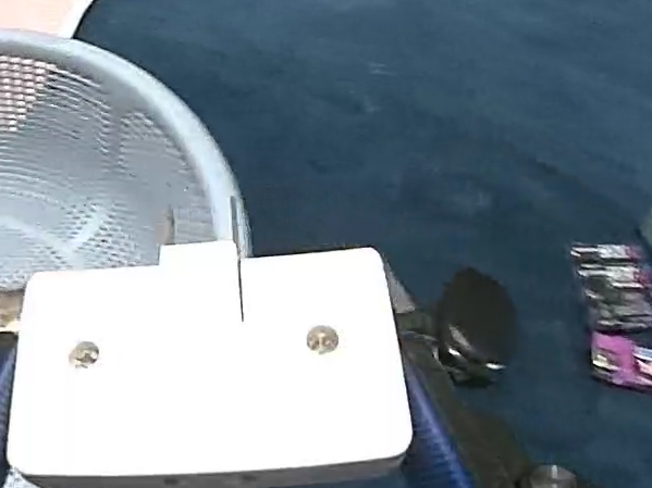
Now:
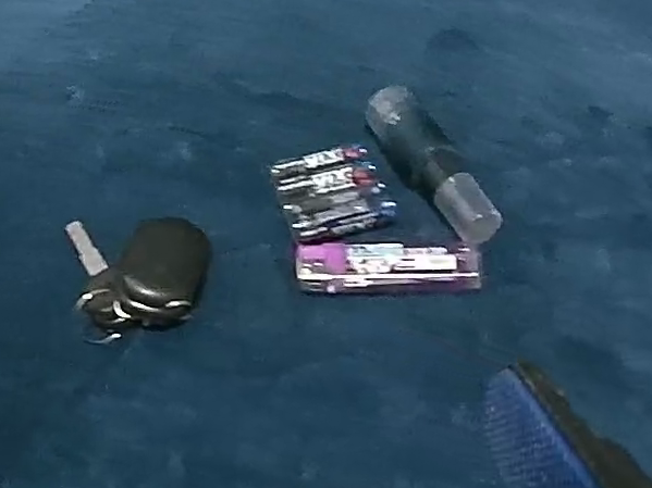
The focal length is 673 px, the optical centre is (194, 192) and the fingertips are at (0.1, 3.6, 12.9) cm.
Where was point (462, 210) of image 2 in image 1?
out of view
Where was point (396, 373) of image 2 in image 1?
out of view
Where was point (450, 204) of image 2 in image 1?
out of view
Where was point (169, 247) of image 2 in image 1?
[488, 305]
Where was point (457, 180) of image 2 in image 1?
out of view
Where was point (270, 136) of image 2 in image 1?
[555, 212]
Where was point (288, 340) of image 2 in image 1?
[576, 420]
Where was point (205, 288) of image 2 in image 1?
[510, 353]
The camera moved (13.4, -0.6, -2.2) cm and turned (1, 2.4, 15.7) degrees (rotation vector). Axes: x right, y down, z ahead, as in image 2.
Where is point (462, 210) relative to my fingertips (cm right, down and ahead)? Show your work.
Match in image 1: out of view, so can't triangulate
Depth by eye ≈ 27.6 cm
Right of the camera ≈ 11.6 cm
Down from the camera ≈ 0.8 cm
Offset = (right, down, depth) - fingertips = (11.6, 0.8, 27.6) - (0.1, 3.6, 12.9) = (11.5, -2.8, 14.7) cm
Is that point where the fingertips would close? no
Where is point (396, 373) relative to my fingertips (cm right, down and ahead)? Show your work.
Match in image 1: out of view, so can't triangulate
Depth by eye ≈ 24.6 cm
Right of the camera ≈ 7.8 cm
Down from the camera ≈ 7.0 cm
Offset = (right, down, depth) - fingertips = (7.8, 7.0, 24.6) - (0.1, 3.6, 12.9) = (7.7, 3.4, 11.7) cm
Is that point where the fingertips would close? no
